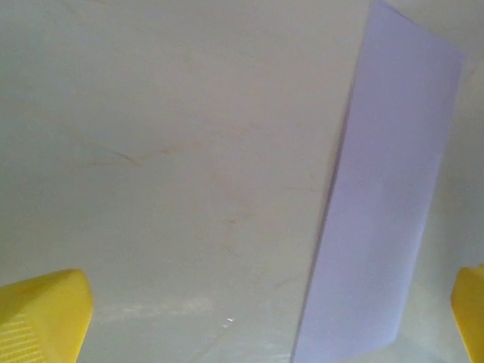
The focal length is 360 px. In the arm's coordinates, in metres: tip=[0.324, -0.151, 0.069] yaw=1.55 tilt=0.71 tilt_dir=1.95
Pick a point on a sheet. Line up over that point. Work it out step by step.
Sheet: at (388, 200)
Going straight down, the gripper lands at: (181, 226)
Error right in the image ≈ 0.131 m
Error up in the image ≈ -0.018 m (measured parallel to the ground, though from here the point appears above the landing spot)
Image right, in the arm's axes = (cos(yaw), sin(yaw)) = (cos(1.55), sin(1.55)) = (0.021, 1.000)
Image up, in the arm's axes = (-sin(yaw), cos(yaw)) = (-1.000, 0.021)
Move = error right × image right + error up × image up = 0.131 × (0.021, 1.000) + (-0.018) × (-1.000, 0.021) = (0.021, 0.131) m
New position = tip + move = (0.324, -0.151) + (0.021, 0.131) = (0.345, -0.020) m
Length of the move = √(0.021² + 0.131²) = 0.133 m
Already lined up (within 0.02 m)? 0.133 ≥ 0.02, so no
